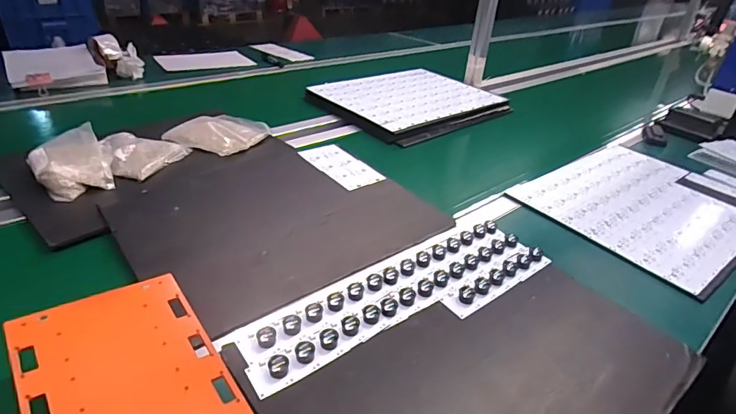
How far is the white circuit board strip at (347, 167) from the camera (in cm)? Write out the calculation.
Edges: (297, 152), (386, 178)
Real span: about 18.9 cm
Apparent span = sqrt((386 - 297)^2 + (178 - 152)^2) = 93 px
Focal length: about 450 px
Depth = focal length * real span / apparent span = 450 * 18.9 / 93 = 91.5 cm
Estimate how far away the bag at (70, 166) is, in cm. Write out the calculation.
Edges: (37, 181), (103, 146)
Real span: about 13.3 cm
Apparent span = sqrt((103 - 37)^2 + (181 - 146)^2) = 75 px
Depth = focal length * real span / apparent span = 450 * 13.3 / 75 = 79.8 cm
